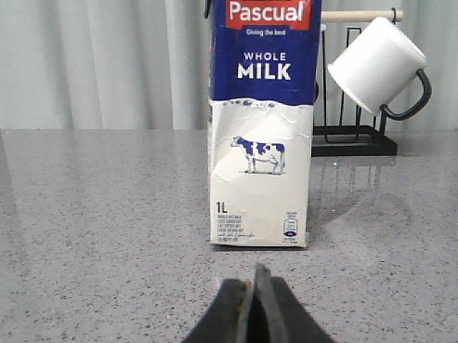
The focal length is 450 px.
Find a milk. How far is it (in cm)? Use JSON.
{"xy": [264, 41], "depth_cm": 30.0}
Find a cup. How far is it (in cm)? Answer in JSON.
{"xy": [382, 59], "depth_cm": 53.2}
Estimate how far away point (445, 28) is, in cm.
72.7
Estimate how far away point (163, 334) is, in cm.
25.9
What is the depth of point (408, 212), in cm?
42.5
